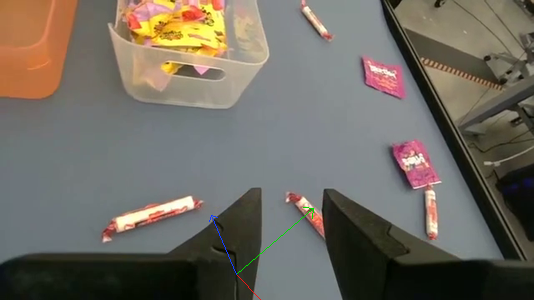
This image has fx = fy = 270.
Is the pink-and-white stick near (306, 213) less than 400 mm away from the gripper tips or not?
yep
